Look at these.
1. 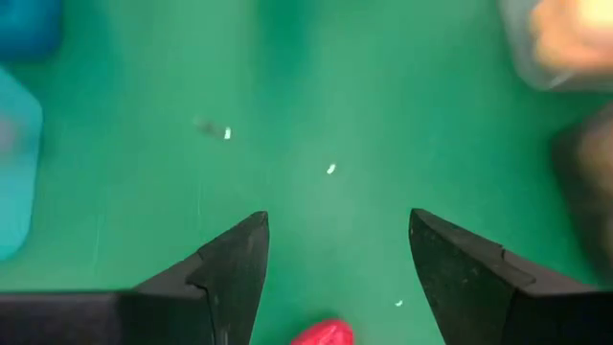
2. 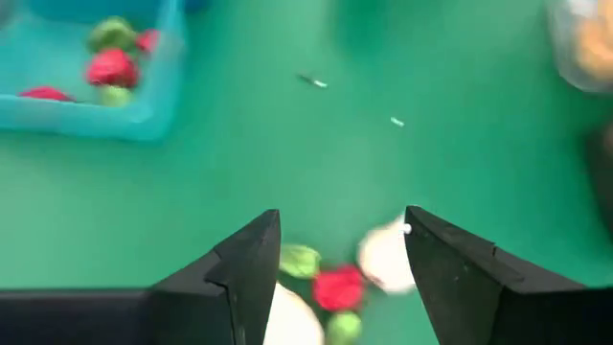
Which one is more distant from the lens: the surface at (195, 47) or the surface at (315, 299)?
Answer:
the surface at (195, 47)
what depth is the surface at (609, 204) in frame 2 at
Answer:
around 26.6cm
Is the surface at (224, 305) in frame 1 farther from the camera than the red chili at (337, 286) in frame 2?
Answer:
nope
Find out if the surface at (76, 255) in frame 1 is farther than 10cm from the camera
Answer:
yep
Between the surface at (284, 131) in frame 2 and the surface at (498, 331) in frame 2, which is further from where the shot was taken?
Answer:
the surface at (284, 131) in frame 2
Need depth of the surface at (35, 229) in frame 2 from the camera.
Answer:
around 22.9cm
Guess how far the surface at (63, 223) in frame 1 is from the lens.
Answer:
around 20.0cm
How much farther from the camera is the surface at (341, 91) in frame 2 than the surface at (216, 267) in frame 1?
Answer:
22.4cm
